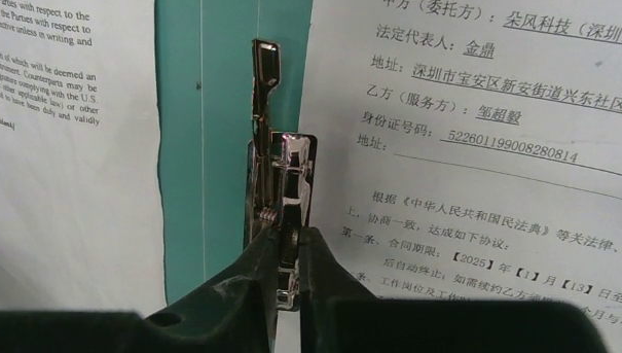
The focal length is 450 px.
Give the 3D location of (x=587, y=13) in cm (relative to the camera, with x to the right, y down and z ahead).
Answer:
(7.4, -4.3, 11.8)

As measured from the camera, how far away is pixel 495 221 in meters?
0.149

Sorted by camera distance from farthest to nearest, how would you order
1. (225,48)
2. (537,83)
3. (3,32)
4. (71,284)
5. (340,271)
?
(71,284)
(3,32)
(225,48)
(537,83)
(340,271)

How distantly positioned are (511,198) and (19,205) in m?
0.215

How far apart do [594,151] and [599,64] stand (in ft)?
0.085

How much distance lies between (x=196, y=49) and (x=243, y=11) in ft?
0.072

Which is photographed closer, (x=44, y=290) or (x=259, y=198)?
(x=259, y=198)

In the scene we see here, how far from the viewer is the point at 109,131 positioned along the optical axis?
0.580ft

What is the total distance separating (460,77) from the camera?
0.434 ft

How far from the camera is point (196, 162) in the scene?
171mm

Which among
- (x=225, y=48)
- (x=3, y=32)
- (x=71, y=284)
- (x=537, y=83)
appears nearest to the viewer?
(x=537, y=83)

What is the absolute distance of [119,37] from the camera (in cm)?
15.8

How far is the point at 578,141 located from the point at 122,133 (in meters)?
0.160

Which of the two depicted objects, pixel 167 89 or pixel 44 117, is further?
pixel 44 117

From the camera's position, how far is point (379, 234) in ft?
0.529

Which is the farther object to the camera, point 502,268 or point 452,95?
point 502,268

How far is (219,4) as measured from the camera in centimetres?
14.4

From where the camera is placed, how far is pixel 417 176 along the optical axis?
149 mm

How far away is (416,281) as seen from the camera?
0.166 meters

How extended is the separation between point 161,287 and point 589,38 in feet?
0.625

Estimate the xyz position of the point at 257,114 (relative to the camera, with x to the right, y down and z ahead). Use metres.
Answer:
(-0.018, -0.020, 0.148)

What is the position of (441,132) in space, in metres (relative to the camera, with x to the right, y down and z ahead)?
(0.041, -0.014, 0.140)

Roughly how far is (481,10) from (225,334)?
111 millimetres
